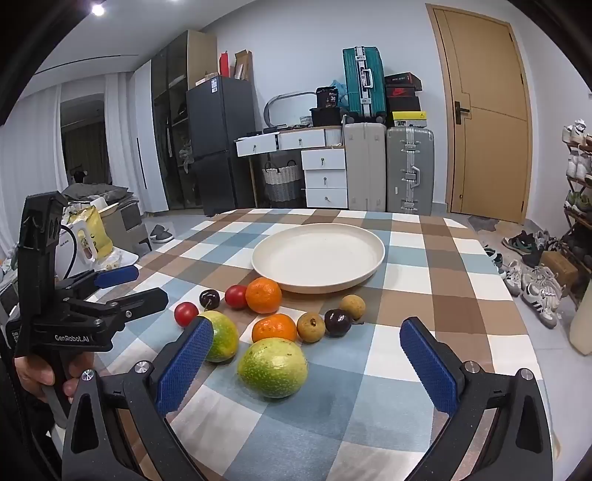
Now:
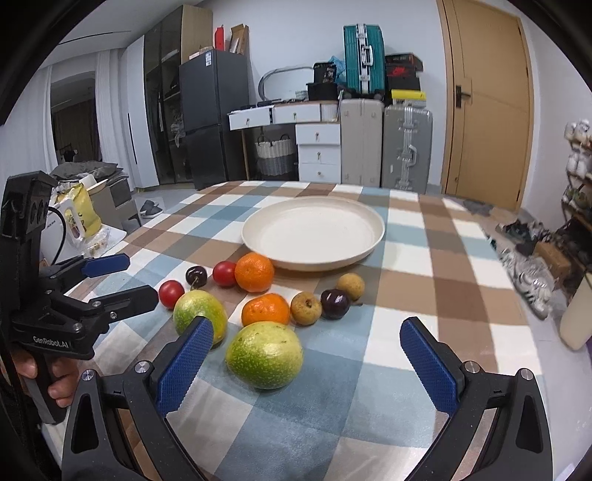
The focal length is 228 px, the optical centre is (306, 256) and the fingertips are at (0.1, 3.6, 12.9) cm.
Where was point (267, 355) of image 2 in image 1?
[275, 366]
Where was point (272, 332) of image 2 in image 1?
[279, 346]
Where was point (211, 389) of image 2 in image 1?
[223, 399]
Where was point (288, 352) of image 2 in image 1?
[294, 364]
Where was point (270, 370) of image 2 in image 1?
[277, 379]
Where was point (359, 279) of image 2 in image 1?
[361, 299]
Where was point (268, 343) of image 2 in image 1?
[275, 355]
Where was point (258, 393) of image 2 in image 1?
[266, 403]
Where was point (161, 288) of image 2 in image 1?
[176, 309]
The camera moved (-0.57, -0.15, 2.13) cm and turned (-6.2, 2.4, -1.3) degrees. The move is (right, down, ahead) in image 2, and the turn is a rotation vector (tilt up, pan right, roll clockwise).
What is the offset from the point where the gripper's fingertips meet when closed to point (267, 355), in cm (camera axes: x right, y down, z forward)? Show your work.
Same point in image 1: (275, 366)
Lens distortion: too large to triangulate
Depth by eye ≈ 13.1 cm
Right of the camera ≈ -2.4 cm
Down from the camera ≈ 6.2 cm
Offset = (right, down, depth) - fingertips = (-2.4, 6.2, 13.1) - (0.1, 3.6, 12.9) = (-2.5, 2.6, 0.2) cm
Between the fingers? no
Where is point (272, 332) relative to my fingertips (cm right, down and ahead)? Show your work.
Same point in image 1: (279, 346)
Lens distortion: too large to triangulate
Depth by eye ≈ 14.0 cm
Right of the camera ≈ -2.3 cm
Down from the camera ≈ 4.9 cm
Offset = (right, down, depth) - fingertips = (-2.3, 4.9, 14.0) - (0.1, 3.6, 12.9) = (-2.4, 1.3, 1.1) cm
Between the fingers? maybe
